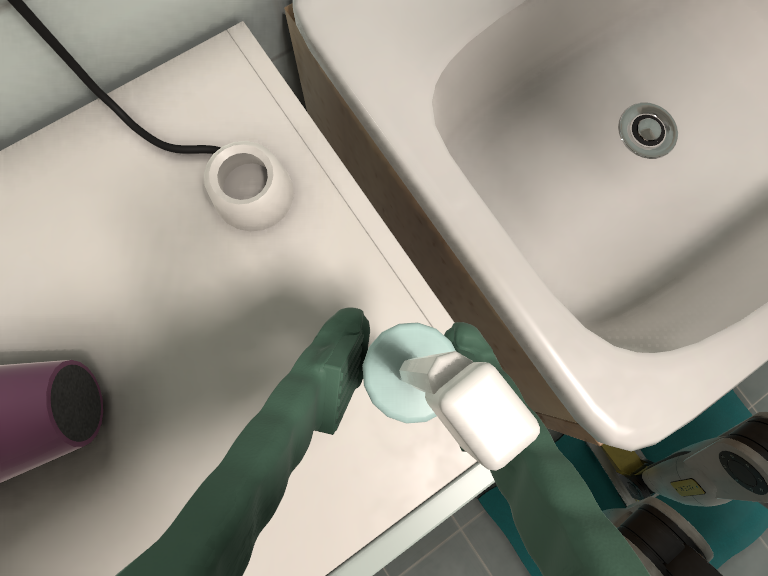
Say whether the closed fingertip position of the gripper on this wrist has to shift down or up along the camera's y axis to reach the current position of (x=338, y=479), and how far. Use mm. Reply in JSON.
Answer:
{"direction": "down", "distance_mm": 104}

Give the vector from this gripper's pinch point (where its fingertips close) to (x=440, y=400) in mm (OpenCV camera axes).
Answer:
(1, -10, -113)

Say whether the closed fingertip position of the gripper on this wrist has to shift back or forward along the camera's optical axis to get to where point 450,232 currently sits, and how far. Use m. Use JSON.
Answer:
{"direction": "forward", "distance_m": 0.141}

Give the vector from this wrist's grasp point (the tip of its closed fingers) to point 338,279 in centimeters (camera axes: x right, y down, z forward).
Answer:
(-4.0, -3.2, 14.7)

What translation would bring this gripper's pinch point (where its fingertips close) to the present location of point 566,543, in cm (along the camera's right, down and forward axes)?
(3.1, 2.7, -8.3)

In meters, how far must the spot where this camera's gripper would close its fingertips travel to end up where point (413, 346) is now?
0.048

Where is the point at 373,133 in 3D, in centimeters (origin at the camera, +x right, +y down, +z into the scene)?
(-0.8, -11.7, 33.4)

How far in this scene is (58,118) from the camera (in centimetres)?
34.2

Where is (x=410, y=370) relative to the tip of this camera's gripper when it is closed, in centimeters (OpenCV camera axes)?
(-0.2, -0.8, -8.1)

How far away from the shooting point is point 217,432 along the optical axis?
0.985 ft

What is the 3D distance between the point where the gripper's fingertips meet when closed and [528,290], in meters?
0.164

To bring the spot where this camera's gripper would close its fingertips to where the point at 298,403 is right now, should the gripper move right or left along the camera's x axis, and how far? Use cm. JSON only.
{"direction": "left", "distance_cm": 3.0}

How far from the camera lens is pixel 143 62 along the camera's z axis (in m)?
0.344

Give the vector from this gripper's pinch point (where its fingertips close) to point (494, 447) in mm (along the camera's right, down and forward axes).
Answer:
(8, -5, -115)

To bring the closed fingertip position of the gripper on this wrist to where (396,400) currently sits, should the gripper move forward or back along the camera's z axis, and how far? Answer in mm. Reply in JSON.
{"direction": "back", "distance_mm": 50}

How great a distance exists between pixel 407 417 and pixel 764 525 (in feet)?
4.754

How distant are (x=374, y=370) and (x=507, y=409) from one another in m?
0.068

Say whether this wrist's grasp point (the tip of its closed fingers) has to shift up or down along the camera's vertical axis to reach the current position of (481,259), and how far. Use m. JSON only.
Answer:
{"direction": "up", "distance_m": 0.046}

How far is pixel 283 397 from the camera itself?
11.9 cm
